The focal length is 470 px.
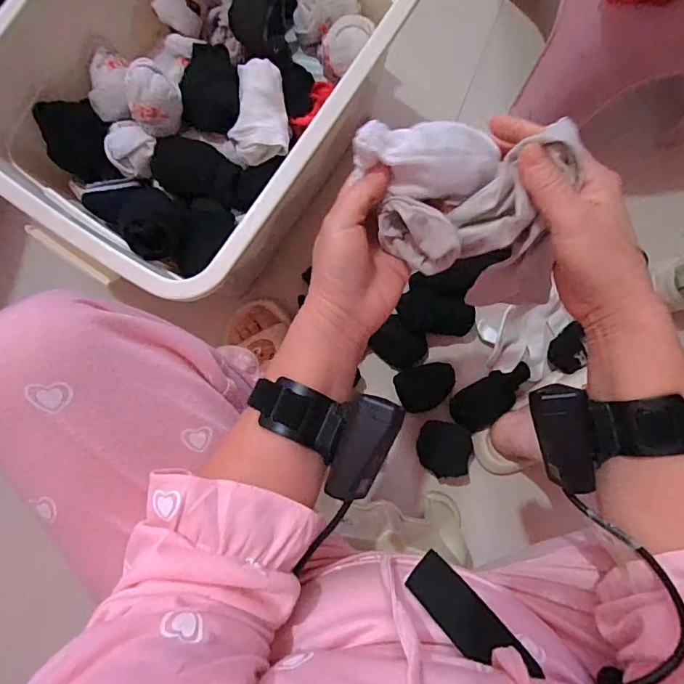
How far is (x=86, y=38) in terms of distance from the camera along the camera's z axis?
1.808ft

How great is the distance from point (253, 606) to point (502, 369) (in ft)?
1.769

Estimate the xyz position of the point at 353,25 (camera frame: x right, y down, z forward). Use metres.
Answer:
(0.013, -0.359, 0.529)

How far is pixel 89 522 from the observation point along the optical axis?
0.291 m

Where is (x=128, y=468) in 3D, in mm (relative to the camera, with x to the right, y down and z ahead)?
(-133, 79, 291)

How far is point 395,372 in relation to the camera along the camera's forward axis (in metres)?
0.707

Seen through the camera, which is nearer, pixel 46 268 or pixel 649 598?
pixel 649 598

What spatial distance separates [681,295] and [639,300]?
463mm

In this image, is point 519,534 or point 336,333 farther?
point 519,534

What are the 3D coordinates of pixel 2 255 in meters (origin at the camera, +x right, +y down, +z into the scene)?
(-0.531, -0.135, 0.730)

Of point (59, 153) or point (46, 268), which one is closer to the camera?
point (59, 153)

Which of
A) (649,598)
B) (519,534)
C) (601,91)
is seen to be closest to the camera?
(649,598)

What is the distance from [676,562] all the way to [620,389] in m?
0.105

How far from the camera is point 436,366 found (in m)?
0.714

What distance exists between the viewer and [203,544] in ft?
0.899

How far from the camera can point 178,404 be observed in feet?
1.042

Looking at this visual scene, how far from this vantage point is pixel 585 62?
1.984 ft

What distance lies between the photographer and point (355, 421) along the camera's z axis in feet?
1.012

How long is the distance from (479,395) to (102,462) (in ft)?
1.812

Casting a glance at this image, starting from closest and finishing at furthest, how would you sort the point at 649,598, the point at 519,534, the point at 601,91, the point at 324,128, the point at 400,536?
1. the point at 649,598
2. the point at 324,128
3. the point at 400,536
4. the point at 601,91
5. the point at 519,534

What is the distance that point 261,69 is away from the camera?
1.789 ft

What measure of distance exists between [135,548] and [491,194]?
32.8 centimetres

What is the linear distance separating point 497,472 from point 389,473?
0.160 meters
